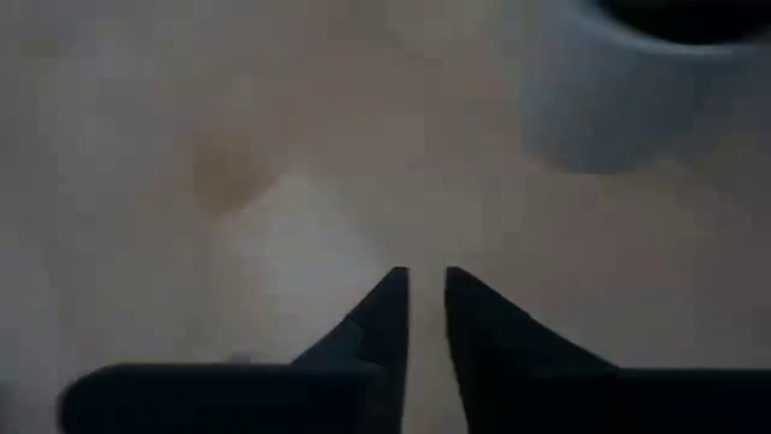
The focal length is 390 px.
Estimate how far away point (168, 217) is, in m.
0.179
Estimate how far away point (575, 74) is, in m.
0.178
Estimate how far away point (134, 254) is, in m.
0.175
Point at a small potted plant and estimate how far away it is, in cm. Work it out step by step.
Location: (633, 62)
Opposite edges: (522, 86), (736, 86)
Span in the image = 736 - 522 = 214 px
True span ≈ 8.9 cm
Distance from the camera = focal length × true span / span in the image = 390 × 8.9 / 214 = 16.2 cm
